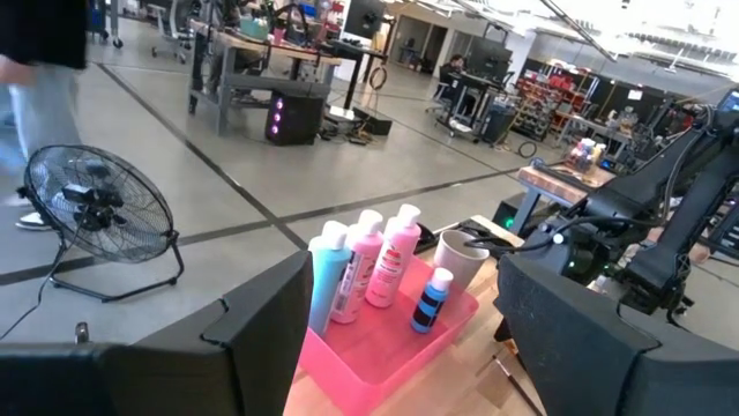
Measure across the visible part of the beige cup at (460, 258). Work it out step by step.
Physical size ≈ 7.3 cm
Edges: (438, 243), (477, 270)
Size in the image = √((477 − 438)² + (270 − 243)²) = 47 px
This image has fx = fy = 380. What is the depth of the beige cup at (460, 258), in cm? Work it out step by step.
Distance from the camera = focal length × physical size / size in the image = 380 × 7.3 / 47 = 59.0 cm
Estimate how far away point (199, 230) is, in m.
2.07
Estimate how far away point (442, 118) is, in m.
5.77
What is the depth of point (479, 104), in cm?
527.5
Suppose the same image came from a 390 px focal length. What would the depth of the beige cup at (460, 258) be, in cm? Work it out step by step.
Distance from the camera = focal length × physical size / size in the image = 390 × 7.3 / 47 = 60.6 cm
